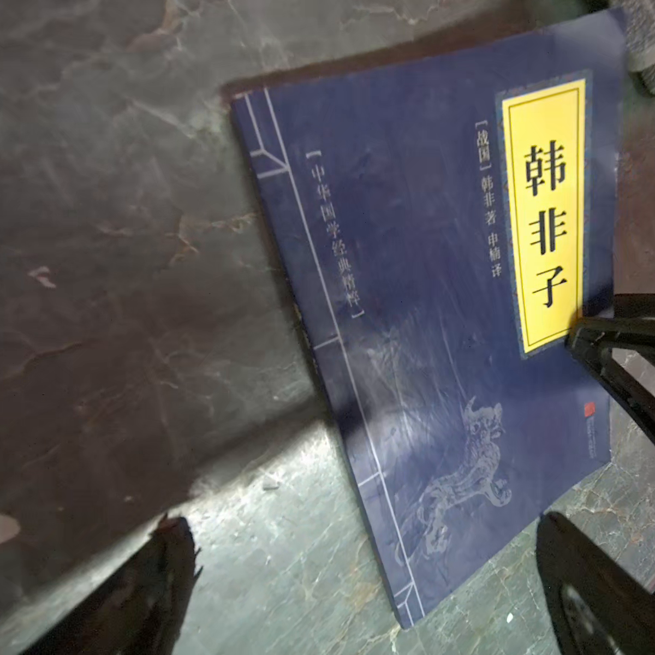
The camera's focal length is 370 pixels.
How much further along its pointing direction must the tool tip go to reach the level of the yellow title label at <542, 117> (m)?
0.088 m.
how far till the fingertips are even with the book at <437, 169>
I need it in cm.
7.0 cm.
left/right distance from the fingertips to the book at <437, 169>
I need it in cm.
Right: 2.4 cm.
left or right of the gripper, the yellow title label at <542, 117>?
Right.
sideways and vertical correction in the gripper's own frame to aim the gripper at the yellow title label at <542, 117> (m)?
Right: 0.064 m; up: 0.091 m.
